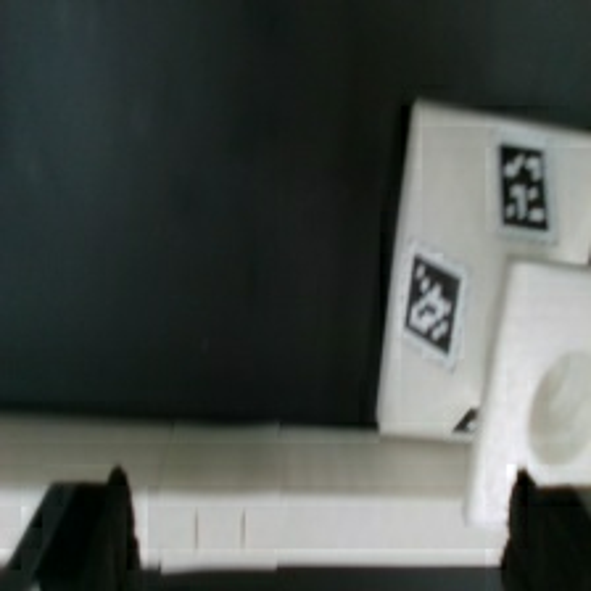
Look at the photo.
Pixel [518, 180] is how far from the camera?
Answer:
170 mm
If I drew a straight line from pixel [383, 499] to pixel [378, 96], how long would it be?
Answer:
98 mm
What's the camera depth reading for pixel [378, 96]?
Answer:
175 mm
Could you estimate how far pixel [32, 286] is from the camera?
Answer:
183 mm
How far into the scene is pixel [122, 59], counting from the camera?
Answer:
165 mm
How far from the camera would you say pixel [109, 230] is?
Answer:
180 mm
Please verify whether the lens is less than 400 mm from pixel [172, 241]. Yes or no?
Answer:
yes
